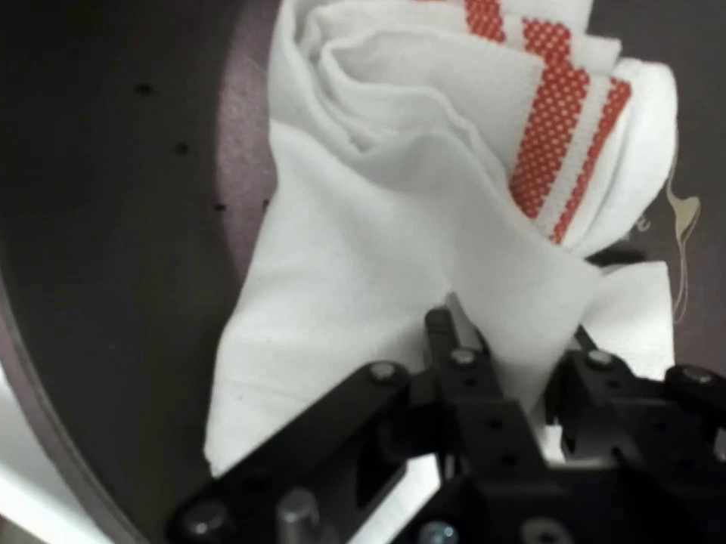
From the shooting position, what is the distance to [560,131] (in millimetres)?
143

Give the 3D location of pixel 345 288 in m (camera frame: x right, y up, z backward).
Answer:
(-0.005, -0.005, -0.156)

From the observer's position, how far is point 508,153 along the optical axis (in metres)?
0.146

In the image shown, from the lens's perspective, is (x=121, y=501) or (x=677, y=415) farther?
(x=121, y=501)

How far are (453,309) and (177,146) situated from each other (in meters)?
0.096

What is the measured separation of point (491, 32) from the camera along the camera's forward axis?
0.472 feet

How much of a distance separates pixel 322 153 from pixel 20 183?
0.245 ft

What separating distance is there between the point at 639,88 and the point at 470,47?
45 millimetres

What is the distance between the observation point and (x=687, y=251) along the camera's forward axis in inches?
7.16

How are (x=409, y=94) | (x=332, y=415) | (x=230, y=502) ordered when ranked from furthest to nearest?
(x=409, y=94) → (x=332, y=415) → (x=230, y=502)

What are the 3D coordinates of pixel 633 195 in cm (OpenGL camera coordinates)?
(7.4, 2.1, -14.9)

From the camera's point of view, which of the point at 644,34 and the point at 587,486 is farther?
the point at 644,34

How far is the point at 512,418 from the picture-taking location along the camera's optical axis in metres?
0.098

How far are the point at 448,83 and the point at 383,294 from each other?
2.32 inches

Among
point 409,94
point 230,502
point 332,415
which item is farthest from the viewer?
point 409,94

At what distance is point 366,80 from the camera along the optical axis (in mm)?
150

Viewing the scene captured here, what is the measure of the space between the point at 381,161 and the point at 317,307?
0.044 meters

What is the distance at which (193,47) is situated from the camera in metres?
0.164

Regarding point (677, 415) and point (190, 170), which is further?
point (190, 170)

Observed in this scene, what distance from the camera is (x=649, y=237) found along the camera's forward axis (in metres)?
0.181

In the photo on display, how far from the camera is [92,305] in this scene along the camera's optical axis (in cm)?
16.2

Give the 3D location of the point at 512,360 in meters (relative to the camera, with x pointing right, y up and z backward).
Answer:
(0.036, -0.021, -0.132)

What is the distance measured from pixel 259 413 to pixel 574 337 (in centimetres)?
9.1
